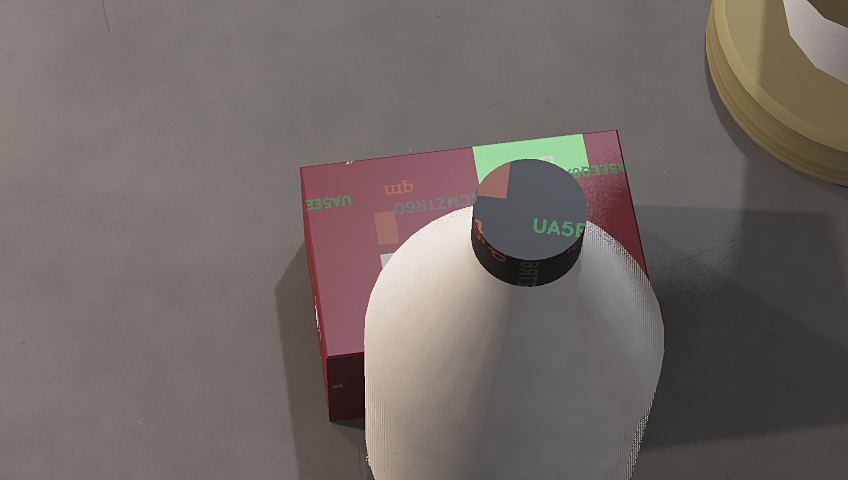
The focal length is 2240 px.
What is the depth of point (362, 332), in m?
0.842
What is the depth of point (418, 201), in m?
0.868
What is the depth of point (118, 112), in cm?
95.6
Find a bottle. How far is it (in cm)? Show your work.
Position in the image: (511, 342)
Endpoints: (365, 319), (661, 319)
Size in pixels = 661 - 365 = 296 px
Physical size ≈ 8.6 cm
Depth = focal length × physical size / size in pixels = 2240 × 8.6 / 296 = 65.1 cm
